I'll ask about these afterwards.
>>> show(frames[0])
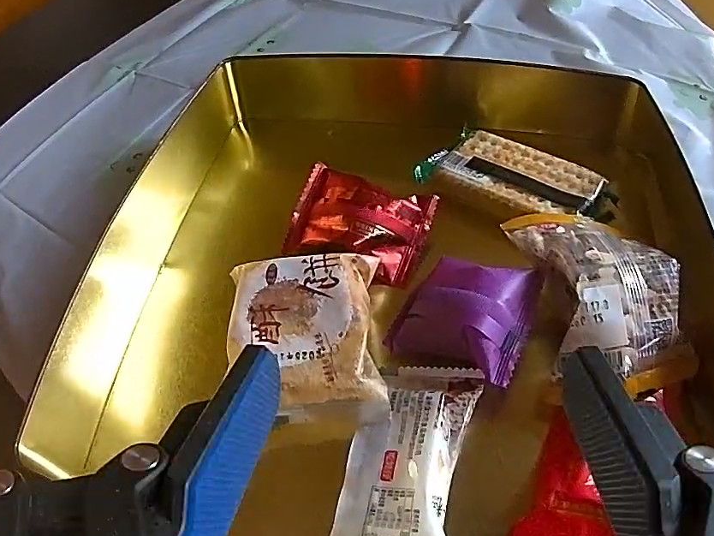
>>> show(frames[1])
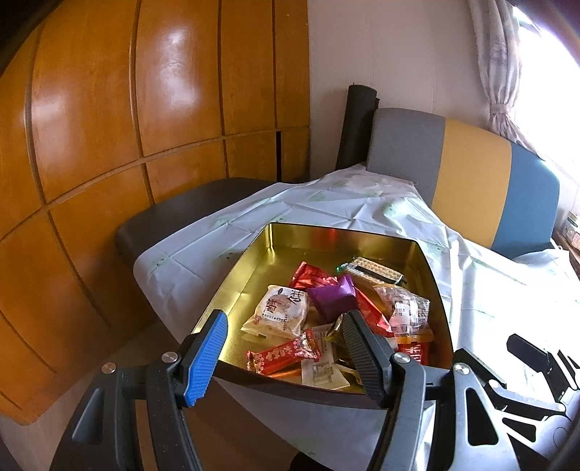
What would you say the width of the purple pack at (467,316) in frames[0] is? It measures about 54 mm.
